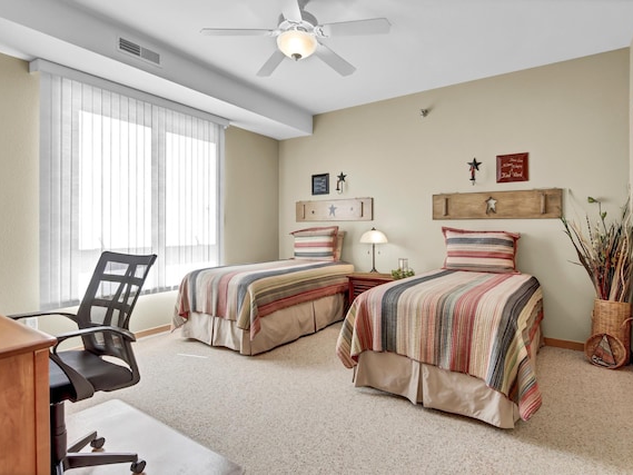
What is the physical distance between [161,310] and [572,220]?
4.28m

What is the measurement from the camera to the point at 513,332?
2.12 m

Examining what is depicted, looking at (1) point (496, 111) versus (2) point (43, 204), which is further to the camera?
(1) point (496, 111)

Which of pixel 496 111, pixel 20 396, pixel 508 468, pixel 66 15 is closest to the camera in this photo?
pixel 20 396

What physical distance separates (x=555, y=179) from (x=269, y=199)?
3.59 meters

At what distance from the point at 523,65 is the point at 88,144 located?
13.8 ft

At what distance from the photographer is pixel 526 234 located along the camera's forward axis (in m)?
3.81

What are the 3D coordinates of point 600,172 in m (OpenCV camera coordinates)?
(2.60, -0.59, 3.47)

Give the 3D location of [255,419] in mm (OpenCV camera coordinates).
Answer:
(-366, 1090, 2266)

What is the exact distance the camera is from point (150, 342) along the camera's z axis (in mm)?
3820

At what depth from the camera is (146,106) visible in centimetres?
393

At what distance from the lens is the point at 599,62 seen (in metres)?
3.48

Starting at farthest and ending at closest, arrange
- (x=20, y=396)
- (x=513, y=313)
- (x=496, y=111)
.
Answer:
(x=496, y=111) → (x=513, y=313) → (x=20, y=396)

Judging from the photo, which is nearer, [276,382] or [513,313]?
[513,313]

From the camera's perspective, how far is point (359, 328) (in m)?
2.59

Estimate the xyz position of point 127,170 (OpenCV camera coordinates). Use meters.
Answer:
(-1.88, -0.66, 3.77)

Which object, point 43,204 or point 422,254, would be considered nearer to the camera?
point 43,204

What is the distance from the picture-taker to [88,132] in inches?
137

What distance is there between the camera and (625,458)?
6.10ft

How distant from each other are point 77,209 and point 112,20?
1605 millimetres

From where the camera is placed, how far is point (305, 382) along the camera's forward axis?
281 cm

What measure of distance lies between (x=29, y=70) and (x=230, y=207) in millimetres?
2437

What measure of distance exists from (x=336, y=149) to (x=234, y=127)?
1.40m
